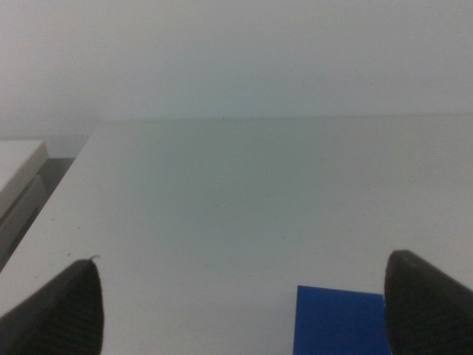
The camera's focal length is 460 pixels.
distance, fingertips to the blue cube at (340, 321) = 7 inches
